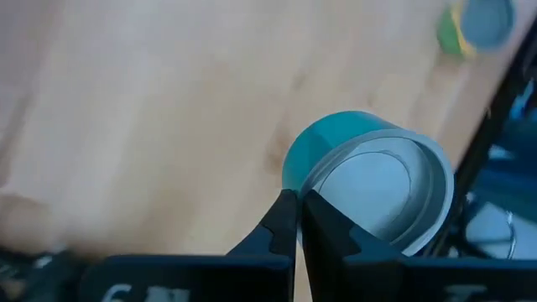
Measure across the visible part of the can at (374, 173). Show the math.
Physical size: about 7.6 cm
Edge pixels: (300, 133), (447, 212)
Size in the image = sqrt((447 - 300)^2 + (212 - 133)^2) = 167 px
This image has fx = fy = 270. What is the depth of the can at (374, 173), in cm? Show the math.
Depth = focal length * physical size / size in the image = 270 * 7.6 / 167 = 12.3 cm
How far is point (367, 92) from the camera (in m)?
0.31
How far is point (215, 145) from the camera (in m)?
0.30
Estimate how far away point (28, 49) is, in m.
0.26
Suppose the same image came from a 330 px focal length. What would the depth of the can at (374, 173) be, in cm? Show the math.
Depth = focal length * physical size / size in the image = 330 * 7.6 / 167 = 15.0 cm
